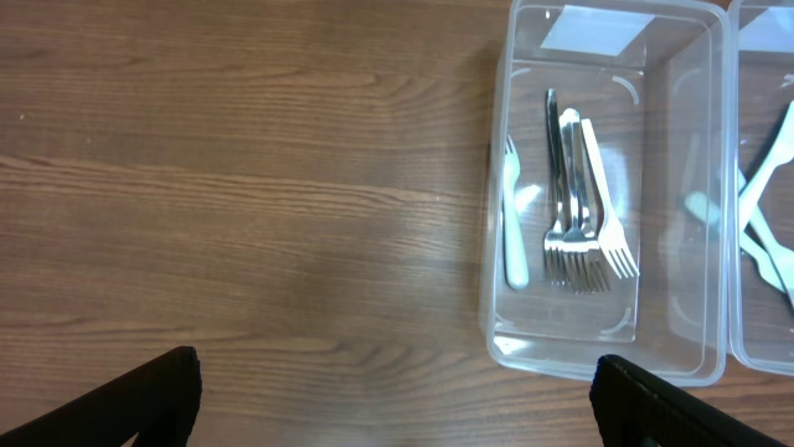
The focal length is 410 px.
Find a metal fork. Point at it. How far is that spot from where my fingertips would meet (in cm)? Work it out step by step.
Where the fingertips would meet: at (394, 367), depth ≈ 9.5 cm
Metal fork: at (579, 241), depth ≈ 40.6 cm
Forward = object depth - fingertip depth = 40.6 - 9.5 = 31.1 cm
Right of the fingertips ≈ 18.4 cm
Down from the fingertips ≈ -1.7 cm
Total distance = √(forward² + right² + down²) = √(31.1² + 18.4² + (-1.7)²) = 36.2 cm
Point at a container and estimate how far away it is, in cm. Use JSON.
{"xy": [633, 57], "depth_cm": 41.2}
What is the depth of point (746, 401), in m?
0.400
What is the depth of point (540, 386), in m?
0.403
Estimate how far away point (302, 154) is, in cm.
42.8
